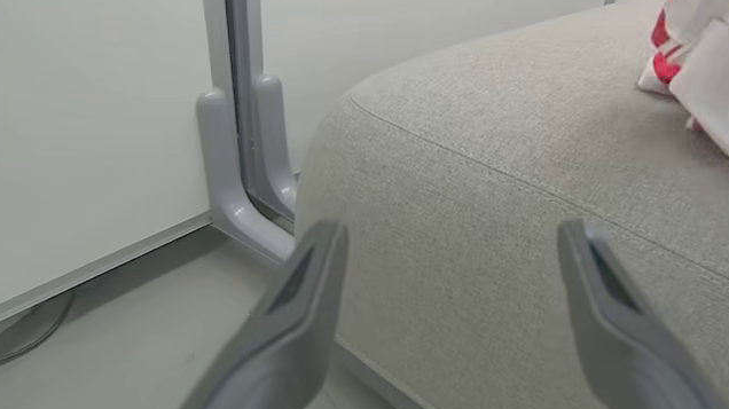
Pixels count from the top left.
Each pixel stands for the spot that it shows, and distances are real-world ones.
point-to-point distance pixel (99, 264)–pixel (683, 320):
63 cm
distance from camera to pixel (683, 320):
27 cm
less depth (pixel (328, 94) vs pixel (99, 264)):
Pixel (99, 264)
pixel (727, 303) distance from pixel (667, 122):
15 cm
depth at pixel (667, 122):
36 cm
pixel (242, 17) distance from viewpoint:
70 cm
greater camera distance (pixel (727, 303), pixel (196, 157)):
Pixel (196, 157)
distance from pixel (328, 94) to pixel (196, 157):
22 cm
